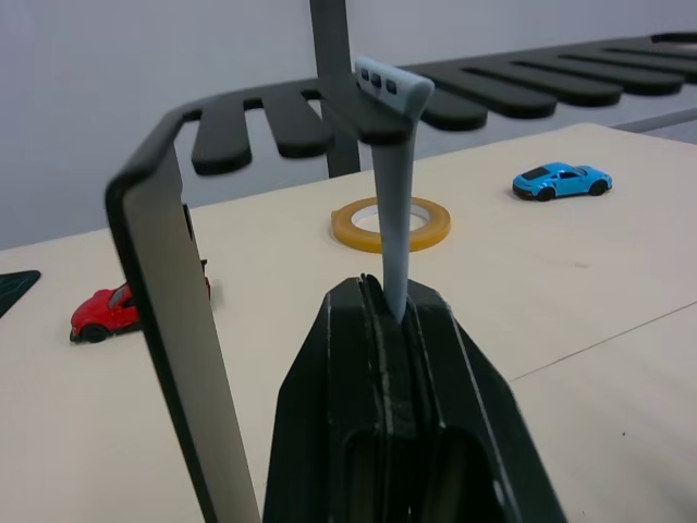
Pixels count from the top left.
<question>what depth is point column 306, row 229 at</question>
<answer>Roughly 45.2 cm from the viewpoint.</answer>
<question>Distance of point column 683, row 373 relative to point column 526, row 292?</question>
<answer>10.4 cm or so.</answer>
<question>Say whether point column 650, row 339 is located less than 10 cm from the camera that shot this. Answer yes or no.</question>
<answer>no</answer>
